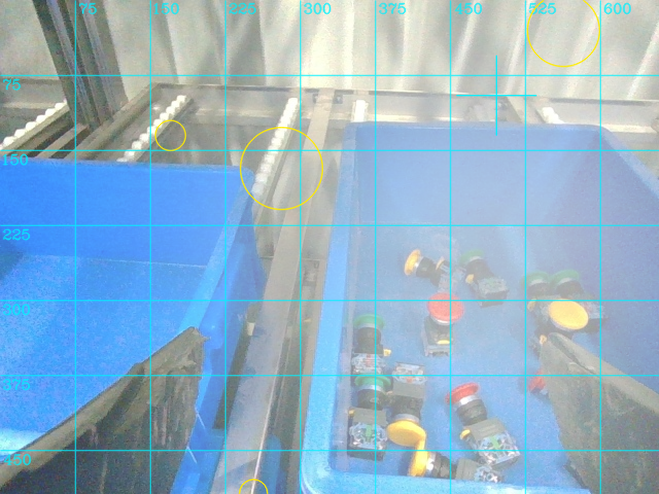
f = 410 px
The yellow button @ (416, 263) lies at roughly 592 millimeters from the camera.
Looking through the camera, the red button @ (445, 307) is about 482 millimeters away.
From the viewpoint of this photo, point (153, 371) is 81 millimeters away.
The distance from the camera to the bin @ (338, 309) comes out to 339 millimeters.
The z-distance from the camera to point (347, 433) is 390 millimeters.
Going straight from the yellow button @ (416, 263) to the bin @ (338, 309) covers 281 millimeters.
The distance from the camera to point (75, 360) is 483 millimeters.
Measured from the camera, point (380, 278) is 598 millimeters away.
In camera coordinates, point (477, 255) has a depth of 591 millimeters.
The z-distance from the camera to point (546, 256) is 614 millimeters.
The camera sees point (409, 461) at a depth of 392 millimeters.
